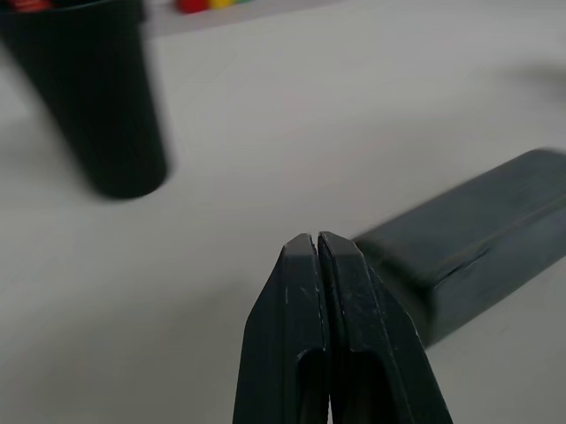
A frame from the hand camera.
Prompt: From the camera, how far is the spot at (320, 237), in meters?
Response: 0.089 meters

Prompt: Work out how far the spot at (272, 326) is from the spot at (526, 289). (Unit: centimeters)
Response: 17.1 centimeters

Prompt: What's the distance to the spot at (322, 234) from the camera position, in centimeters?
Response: 8.8 centimeters

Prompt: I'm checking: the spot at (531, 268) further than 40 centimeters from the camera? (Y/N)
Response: N

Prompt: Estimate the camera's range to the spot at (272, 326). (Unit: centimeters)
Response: 6.3 centimeters

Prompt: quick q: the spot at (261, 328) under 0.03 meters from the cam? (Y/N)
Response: N

